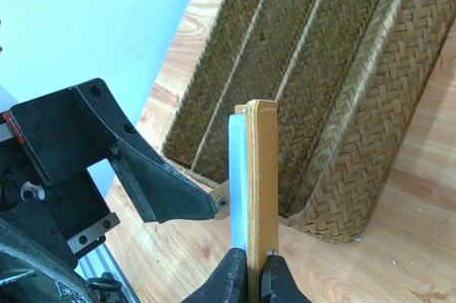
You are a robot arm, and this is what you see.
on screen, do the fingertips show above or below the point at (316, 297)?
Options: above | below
above
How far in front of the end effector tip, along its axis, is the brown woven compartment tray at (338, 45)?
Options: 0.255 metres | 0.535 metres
0.255 metres
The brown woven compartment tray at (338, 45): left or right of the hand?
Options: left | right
right
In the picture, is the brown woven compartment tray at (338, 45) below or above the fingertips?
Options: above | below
above
